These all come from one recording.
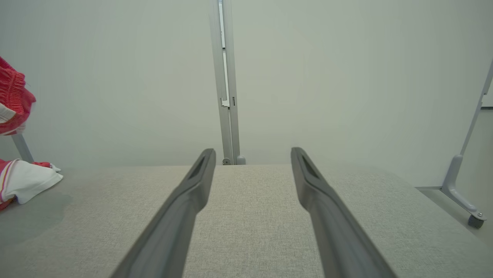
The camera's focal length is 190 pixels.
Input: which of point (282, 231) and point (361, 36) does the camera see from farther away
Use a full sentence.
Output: When point (282, 231) and point (361, 36) are compared by camera distance, the farther is point (361, 36).
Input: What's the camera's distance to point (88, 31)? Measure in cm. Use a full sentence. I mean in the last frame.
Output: Point (88, 31) appears at a camera distance of 68 centimetres.
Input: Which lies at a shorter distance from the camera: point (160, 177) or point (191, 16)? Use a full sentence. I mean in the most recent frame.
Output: Of point (191, 16) and point (160, 177), the one nearer the lens is point (160, 177).
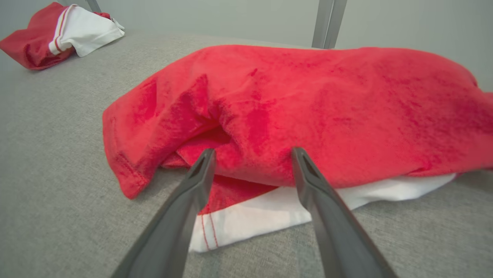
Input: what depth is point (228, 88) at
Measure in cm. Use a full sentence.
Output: Seen from the camera, point (228, 88) lies at a depth of 12 centimetres.
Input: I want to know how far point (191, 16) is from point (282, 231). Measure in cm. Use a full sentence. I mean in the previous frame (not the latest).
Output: The straight-line distance between point (191, 16) and point (282, 231) is 72 centimetres.
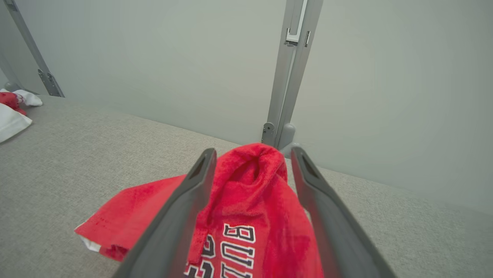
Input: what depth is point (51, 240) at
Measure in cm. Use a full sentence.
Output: Relative to the camera, point (51, 240) sits at a depth of 18 centimetres.
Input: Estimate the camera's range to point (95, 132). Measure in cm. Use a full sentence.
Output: Looking through the camera, point (95, 132) is about 32 centimetres away.
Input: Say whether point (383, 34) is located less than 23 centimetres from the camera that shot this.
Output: No.
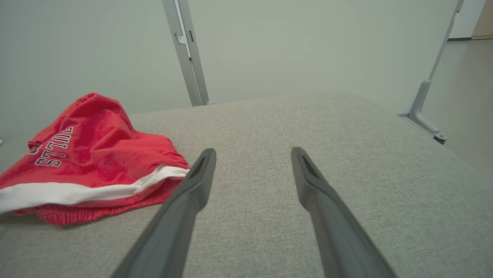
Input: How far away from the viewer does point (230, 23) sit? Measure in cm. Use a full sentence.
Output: Point (230, 23) appears at a camera distance of 64 centimetres.
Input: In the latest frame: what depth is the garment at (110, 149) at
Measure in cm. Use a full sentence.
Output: The distance between the lens and the garment at (110, 149) is 22 centimetres.
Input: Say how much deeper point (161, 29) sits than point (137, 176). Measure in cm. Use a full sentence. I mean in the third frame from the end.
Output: The range offset of point (161, 29) beyond point (137, 176) is 65 centimetres.
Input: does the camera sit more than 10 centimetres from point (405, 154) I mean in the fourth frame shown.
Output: Yes.
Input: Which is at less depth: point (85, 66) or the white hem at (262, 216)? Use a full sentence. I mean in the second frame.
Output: Checking point (85, 66) against the white hem at (262, 216), the one with less depth is the white hem at (262, 216).
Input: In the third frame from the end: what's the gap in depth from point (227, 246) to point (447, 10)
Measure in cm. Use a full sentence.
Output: From the camera, point (447, 10) is more distant than point (227, 246) by 31 centimetres.
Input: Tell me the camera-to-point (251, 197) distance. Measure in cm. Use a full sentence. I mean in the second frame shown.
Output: Point (251, 197) sits 14 centimetres from the camera.
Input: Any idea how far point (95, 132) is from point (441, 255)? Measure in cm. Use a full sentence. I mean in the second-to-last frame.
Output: Going straight from point (95, 132) to point (441, 255) covers 53 centimetres.
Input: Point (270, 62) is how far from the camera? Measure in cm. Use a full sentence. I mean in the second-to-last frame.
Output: Measured from the camera, point (270, 62) is 50 centimetres away.
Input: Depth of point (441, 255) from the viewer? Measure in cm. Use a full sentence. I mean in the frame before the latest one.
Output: Point (441, 255) has a depth from the camera of 21 centimetres.
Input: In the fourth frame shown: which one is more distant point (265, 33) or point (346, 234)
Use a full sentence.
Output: Of point (265, 33) and point (346, 234), the more distant from the viewpoint is point (265, 33).
